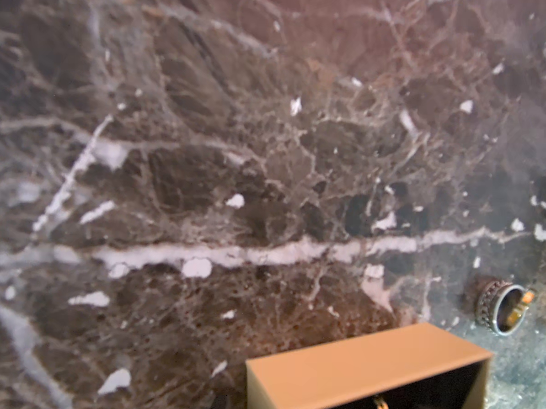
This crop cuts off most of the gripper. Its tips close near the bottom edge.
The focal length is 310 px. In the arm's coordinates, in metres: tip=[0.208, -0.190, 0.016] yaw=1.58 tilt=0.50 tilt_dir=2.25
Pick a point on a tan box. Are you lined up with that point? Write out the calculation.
Tan box: at (302, 381)
Going straight down, the gripper lands at: (250, 407)
Gap right in the image ~ 0.010 m
Gap up in the image ~ 0.012 m
Image right, in the arm's axes = (cos(yaw), sin(yaw)) = (cos(1.58), sin(1.58)) = (-0.009, 1.000)
Image up, in the arm's axes = (-sin(yaw), cos(yaw)) = (-1.000, -0.009)
Move = gap right * image right + gap up * image up = 0.010 * (-0.009, 1.000) + 0.012 * (-1.000, -0.009) = (-0.012, 0.010) m
New position = tip + move = (0.208, -0.190) + (-0.012, 0.010) = (0.196, -0.180) m
Distance to move = sqrt((-0.012)**2 + 0.010**2) = 0.016 m
Lined up (within 0.02 m)? 0.016 < 0.02, so yes
